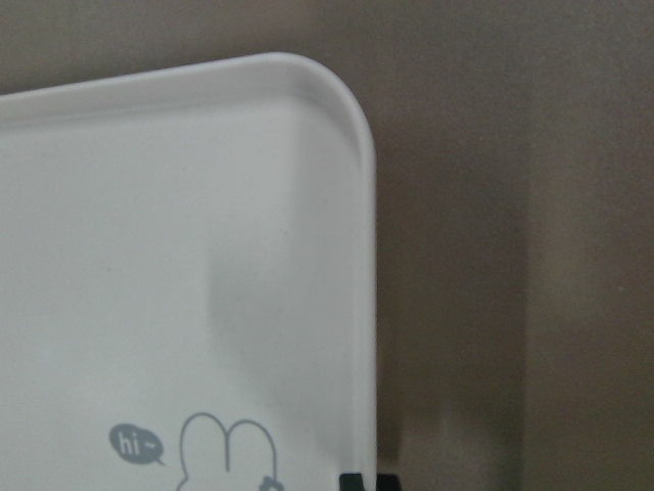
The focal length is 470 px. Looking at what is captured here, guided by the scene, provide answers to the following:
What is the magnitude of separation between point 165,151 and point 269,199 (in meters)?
0.052

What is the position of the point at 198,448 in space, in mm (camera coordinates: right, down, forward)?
(-52, 82, 190)

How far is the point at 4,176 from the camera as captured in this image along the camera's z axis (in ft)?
0.740

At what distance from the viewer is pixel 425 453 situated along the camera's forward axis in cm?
16.7

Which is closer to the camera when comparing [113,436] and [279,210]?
[279,210]

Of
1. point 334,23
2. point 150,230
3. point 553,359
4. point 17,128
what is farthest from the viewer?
point 17,128

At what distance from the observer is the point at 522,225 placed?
0.148 m

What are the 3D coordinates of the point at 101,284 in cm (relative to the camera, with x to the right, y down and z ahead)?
(-9.9, 1.8, 20.6)

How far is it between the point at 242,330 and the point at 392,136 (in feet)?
0.299

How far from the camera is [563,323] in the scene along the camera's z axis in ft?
0.478

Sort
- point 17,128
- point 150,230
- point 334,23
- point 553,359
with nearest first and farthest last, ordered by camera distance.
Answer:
point 553,359, point 334,23, point 150,230, point 17,128

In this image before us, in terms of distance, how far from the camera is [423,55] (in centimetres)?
15.7

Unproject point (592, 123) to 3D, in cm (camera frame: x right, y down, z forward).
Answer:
(7.8, -3.5, 13.9)

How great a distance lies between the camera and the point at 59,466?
21.9cm

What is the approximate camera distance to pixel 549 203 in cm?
14.5

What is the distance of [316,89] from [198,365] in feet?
0.379

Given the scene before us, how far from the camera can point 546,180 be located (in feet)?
0.475

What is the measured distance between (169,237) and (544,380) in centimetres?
14.7

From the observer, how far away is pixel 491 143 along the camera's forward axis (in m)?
0.150

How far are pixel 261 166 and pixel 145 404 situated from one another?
112 mm

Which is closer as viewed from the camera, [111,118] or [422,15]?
[422,15]

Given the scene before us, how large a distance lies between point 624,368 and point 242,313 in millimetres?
128

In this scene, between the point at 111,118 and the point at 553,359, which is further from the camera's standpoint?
the point at 111,118
